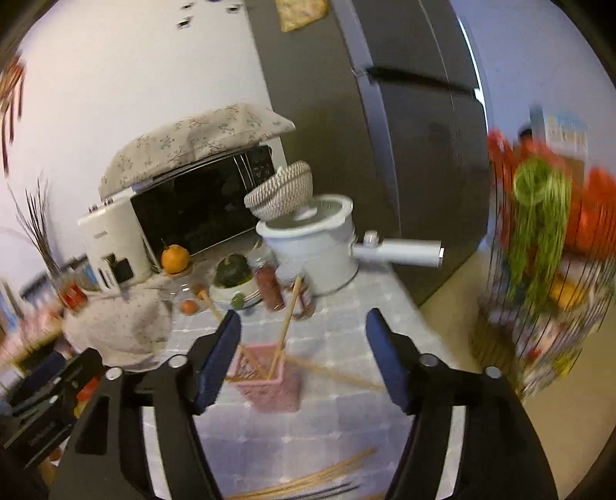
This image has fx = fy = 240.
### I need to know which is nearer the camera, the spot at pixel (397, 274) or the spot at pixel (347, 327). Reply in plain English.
Between the spot at pixel (397, 274) and the spot at pixel (347, 327), the one that comes first in depth is the spot at pixel (347, 327).

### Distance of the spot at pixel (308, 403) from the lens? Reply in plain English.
Along the camera's viewing axis, the spot at pixel (308, 403) is 33.0 cm out.

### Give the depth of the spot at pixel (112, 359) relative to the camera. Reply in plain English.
The picture puts the spot at pixel (112, 359) at a depth of 58.0 cm.

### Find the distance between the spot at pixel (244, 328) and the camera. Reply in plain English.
Along the camera's viewing axis, the spot at pixel (244, 328) is 52.7 cm out.

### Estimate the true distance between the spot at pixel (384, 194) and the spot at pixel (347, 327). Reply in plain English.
The distance of the spot at pixel (384, 194) from the spot at pixel (347, 327) is about 37.1 cm.

